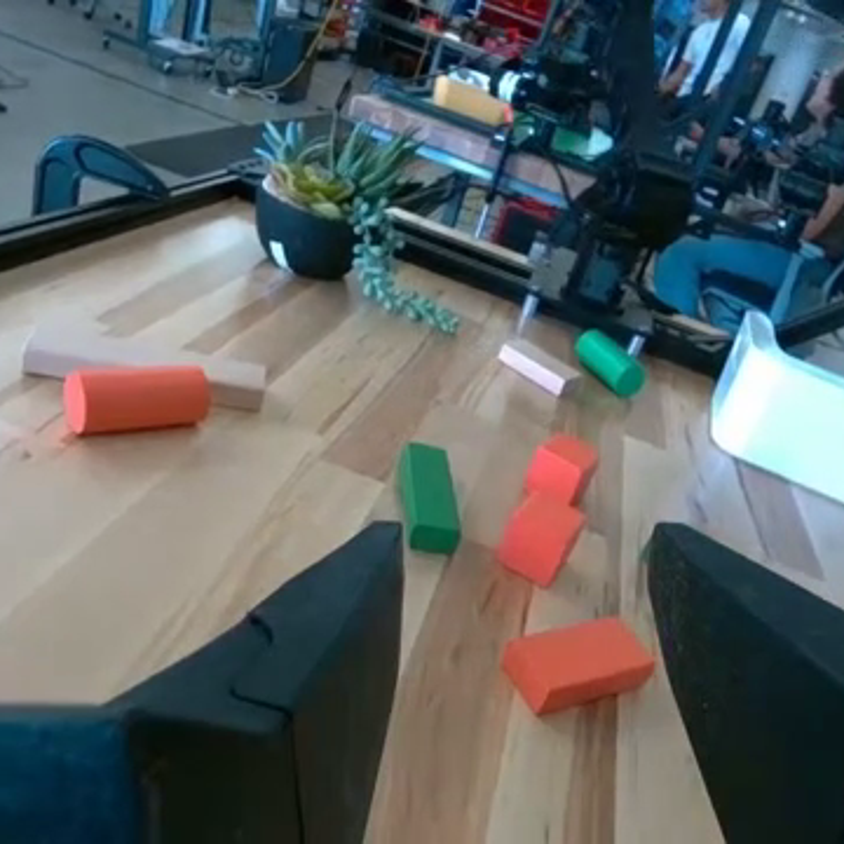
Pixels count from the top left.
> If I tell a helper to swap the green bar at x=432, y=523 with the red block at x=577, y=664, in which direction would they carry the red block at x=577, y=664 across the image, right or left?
left
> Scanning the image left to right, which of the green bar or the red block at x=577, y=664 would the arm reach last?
the red block
